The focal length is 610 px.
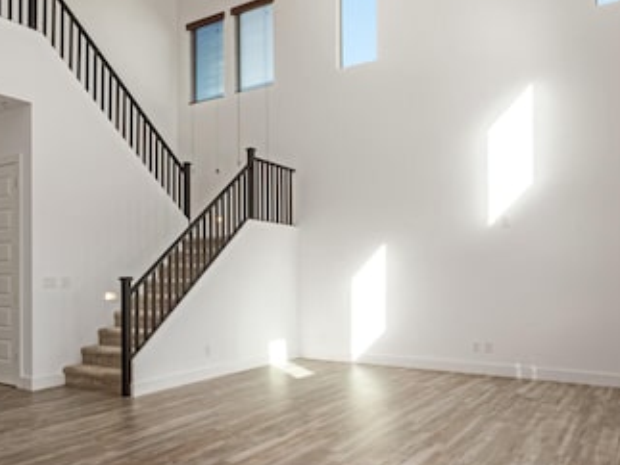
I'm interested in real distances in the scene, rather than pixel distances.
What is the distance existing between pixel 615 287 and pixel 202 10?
6994 millimetres

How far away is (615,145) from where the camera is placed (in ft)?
22.2

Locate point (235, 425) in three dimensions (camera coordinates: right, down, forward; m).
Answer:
(-0.60, 1.51, 4.79)

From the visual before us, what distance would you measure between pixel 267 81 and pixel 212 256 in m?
3.30

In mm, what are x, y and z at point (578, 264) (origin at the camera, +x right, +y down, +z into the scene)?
(2728, 323, 6879)

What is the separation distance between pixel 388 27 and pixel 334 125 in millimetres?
1399

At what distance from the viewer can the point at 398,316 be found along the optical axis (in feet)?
25.6

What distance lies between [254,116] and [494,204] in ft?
11.9

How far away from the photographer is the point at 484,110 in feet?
24.3

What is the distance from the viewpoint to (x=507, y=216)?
23.8ft

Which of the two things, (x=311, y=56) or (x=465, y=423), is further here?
(x=311, y=56)

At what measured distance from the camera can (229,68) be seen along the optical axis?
30.7 feet

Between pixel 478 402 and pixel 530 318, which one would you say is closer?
pixel 478 402

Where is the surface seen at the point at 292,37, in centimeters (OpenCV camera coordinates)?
(-28, -279, 883)

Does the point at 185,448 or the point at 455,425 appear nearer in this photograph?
the point at 185,448

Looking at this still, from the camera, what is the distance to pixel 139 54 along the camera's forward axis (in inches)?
363

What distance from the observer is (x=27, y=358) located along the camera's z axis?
5.94 metres

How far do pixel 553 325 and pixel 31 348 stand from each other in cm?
546

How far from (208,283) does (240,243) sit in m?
0.79

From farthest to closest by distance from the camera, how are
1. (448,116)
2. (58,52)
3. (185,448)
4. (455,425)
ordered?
(448,116), (58,52), (455,425), (185,448)

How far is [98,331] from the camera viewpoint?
669 centimetres

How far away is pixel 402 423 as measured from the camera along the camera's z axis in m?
5.04

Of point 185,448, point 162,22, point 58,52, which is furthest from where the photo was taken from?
point 162,22
